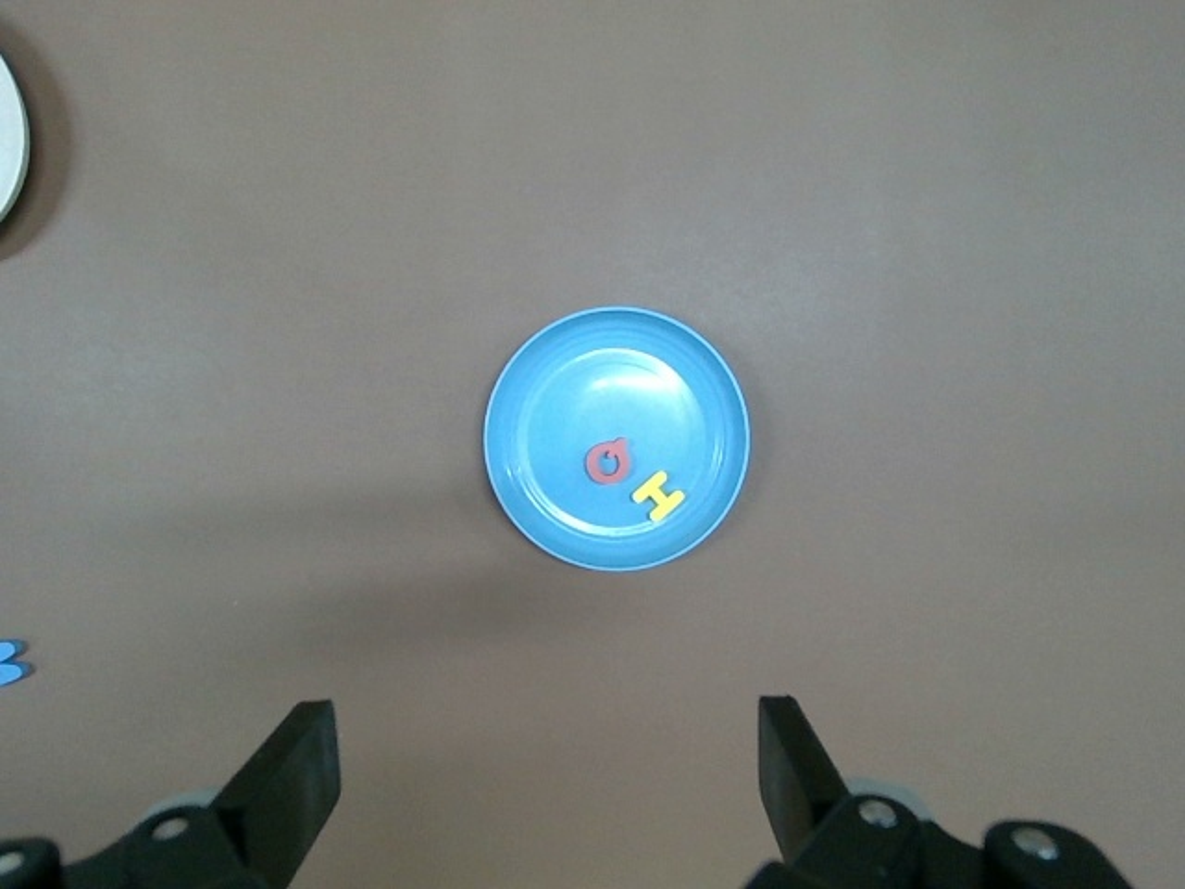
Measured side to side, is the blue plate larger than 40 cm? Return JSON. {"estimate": false}
